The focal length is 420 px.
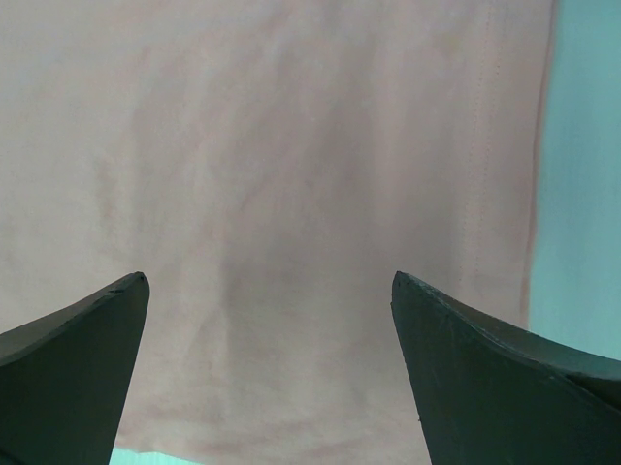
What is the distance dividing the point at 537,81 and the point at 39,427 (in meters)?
0.214

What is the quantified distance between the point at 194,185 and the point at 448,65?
0.127 m

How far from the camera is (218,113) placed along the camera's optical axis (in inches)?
7.75

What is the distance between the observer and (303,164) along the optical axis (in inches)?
7.59

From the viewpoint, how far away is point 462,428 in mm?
99

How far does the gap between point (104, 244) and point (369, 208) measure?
0.420 feet

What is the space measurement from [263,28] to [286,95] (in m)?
0.035

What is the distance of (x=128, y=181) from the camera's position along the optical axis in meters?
0.198

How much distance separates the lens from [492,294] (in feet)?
0.606

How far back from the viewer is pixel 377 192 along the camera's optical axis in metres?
0.190

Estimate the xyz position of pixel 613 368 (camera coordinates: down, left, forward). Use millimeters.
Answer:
(22, -49, 72)

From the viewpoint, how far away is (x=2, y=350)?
75mm

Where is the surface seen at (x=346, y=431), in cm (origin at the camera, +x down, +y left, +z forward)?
(8.7, -1.6, 18.5)

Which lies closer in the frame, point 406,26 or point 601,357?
point 601,357

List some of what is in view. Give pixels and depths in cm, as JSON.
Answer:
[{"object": "bottom hem", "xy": [534, 194], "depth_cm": 18.7}]

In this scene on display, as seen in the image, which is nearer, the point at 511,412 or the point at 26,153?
the point at 511,412

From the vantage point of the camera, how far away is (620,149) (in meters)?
0.186
